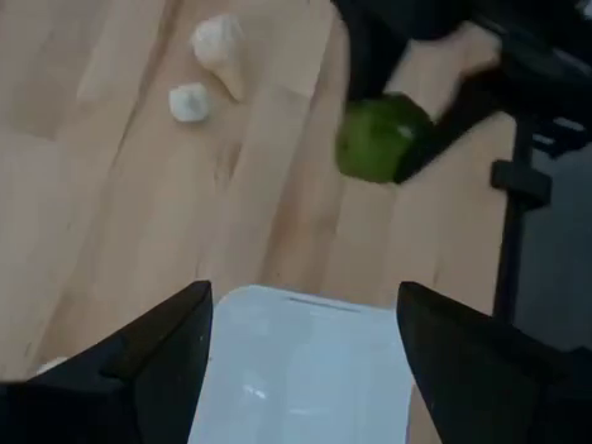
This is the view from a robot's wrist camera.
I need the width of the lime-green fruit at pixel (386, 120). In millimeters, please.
36 mm
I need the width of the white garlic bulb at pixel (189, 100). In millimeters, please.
30 mm
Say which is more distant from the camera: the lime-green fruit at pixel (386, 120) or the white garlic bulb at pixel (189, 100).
the white garlic bulb
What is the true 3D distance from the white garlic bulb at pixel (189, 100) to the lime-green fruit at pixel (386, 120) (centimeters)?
17.5 cm
